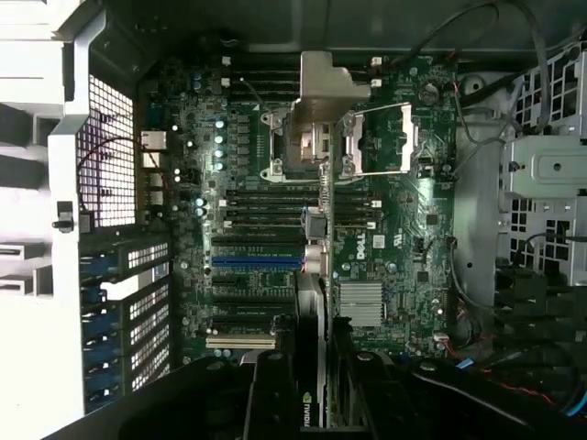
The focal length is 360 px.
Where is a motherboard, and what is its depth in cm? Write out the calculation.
Position in the image: (280, 208)
Opposite edges: (149, 210), (452, 200)
Span in pixels = sqrt((452 - 149)^2 + (210 - 200)^2) = 303 px
True span: about 30.1 cm
Depth = focal length * true span / span in pixels = 360 * 30.1 / 303 = 35.8 cm
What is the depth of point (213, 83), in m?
0.357
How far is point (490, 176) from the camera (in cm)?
37.2
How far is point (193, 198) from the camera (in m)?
0.364
